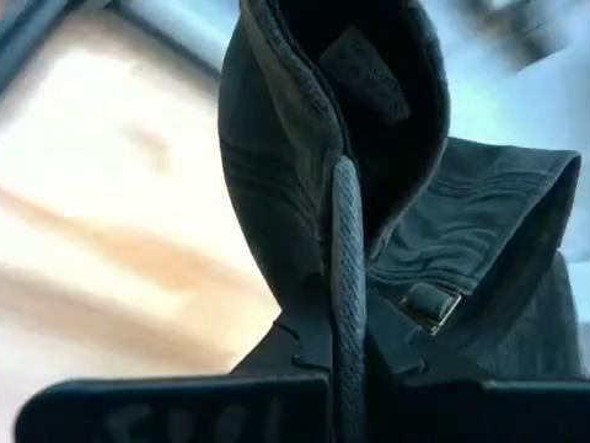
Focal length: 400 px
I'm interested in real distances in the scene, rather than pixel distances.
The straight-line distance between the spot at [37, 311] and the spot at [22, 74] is 6.5 inches.
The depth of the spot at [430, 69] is 4.2 inches.
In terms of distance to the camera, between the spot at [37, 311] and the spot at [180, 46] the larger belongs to the spot at [180, 46].
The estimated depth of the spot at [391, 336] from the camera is 2.8 inches.
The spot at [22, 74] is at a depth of 11.0 inches.
